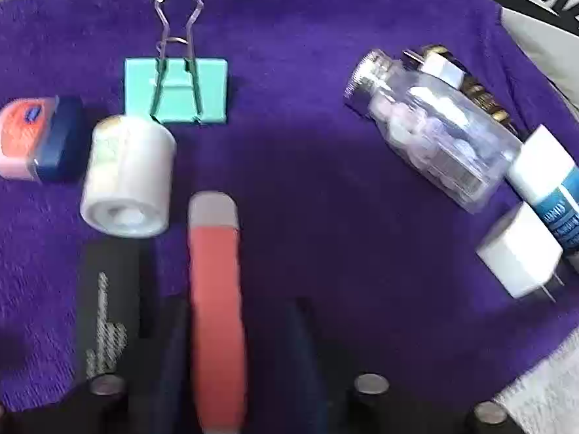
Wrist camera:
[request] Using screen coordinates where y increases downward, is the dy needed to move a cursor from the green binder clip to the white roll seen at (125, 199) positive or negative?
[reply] positive
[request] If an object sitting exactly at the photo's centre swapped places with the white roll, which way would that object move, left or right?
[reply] left
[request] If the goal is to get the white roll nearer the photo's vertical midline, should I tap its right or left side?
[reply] left
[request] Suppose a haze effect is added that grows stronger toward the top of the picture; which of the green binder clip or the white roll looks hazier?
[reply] the green binder clip
